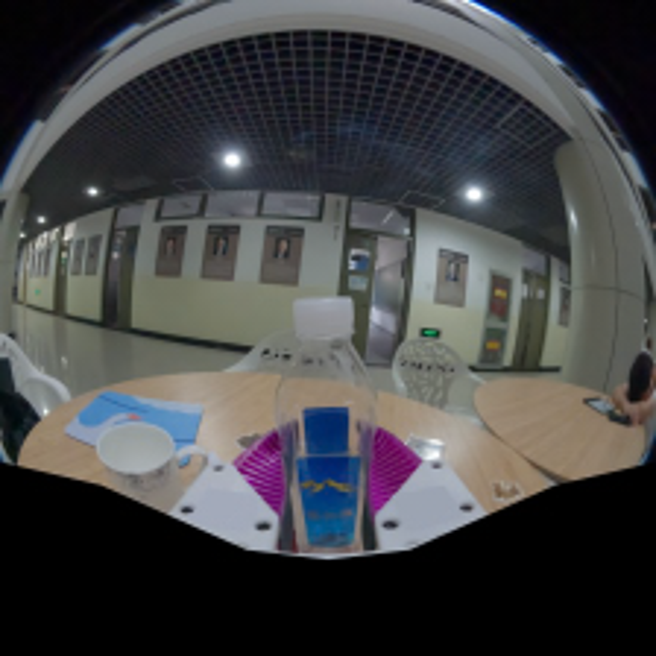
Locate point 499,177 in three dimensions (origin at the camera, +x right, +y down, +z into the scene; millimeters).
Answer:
(1890, -1654, 1959)

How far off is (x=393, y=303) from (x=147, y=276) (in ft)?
14.94

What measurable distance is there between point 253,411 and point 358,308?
144.25 inches

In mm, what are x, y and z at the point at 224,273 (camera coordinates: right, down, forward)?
(-1724, -878, 3943)

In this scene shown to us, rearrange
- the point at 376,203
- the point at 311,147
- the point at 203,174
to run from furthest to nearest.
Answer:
the point at 376,203 → the point at 203,174 → the point at 311,147

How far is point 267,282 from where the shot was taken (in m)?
3.97

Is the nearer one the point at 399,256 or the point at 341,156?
the point at 341,156

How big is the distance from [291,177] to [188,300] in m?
2.67

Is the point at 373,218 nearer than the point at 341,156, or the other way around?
the point at 341,156

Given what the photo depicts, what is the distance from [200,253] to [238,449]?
433.2 cm

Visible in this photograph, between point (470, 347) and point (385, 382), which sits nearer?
point (385, 382)

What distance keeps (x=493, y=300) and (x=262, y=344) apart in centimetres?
440.5

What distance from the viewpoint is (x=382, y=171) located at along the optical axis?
2.61m

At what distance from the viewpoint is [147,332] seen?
4053mm

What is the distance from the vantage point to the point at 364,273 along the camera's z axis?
156.95 inches

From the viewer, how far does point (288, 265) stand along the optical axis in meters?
3.93

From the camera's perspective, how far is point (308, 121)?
171.4 centimetres

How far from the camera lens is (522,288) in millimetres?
4026

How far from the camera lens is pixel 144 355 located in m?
3.04

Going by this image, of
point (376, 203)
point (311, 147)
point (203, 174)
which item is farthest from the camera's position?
point (376, 203)

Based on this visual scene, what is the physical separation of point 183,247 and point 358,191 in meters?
3.11

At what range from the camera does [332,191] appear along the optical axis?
3.53 m

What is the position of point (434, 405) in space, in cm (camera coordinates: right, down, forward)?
(65.6, 48.4, 143.1)
